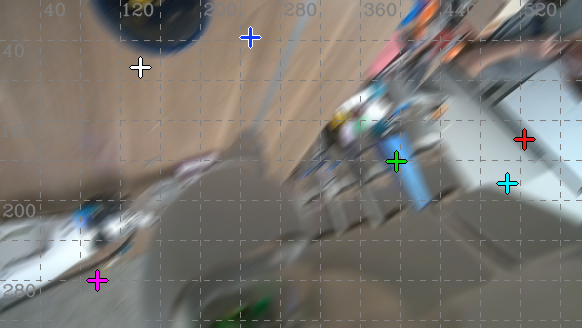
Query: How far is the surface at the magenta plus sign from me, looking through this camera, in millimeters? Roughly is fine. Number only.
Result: 721
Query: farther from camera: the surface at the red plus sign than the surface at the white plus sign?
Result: yes
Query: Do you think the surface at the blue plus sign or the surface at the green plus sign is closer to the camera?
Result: surface at the blue plus sign
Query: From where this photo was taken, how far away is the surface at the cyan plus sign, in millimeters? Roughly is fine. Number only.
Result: 1646
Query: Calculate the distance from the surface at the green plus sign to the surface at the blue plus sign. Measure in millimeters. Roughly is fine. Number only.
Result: 888
